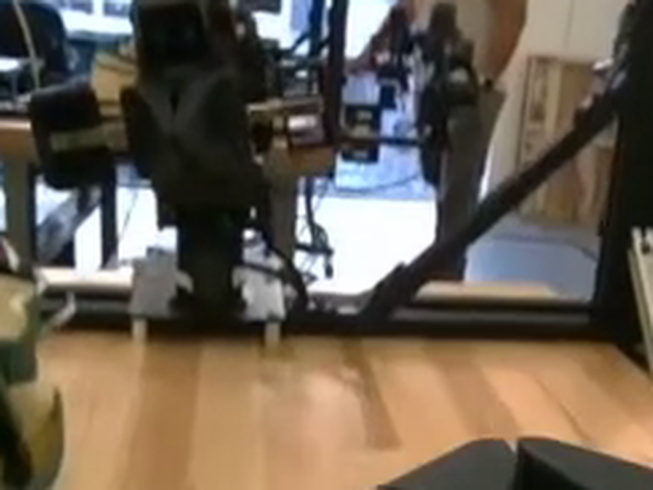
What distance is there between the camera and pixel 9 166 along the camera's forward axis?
200.0 cm

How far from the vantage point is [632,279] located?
759mm

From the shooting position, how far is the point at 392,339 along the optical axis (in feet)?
2.527

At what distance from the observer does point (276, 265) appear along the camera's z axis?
78.7cm

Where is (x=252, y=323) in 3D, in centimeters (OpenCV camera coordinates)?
(-5.9, 6.6, 74.7)

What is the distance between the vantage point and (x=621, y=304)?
0.780 metres

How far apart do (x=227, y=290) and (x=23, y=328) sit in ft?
1.402

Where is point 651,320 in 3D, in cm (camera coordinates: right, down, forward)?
(27.5, 6.4, 72.6)

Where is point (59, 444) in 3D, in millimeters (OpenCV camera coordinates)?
(-91, 70, 316)

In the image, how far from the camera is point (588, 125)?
0.748 metres

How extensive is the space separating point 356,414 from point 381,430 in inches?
1.30

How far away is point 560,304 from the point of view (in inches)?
32.51

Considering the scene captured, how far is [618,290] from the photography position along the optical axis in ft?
2.560

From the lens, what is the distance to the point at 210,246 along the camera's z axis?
75.1 cm
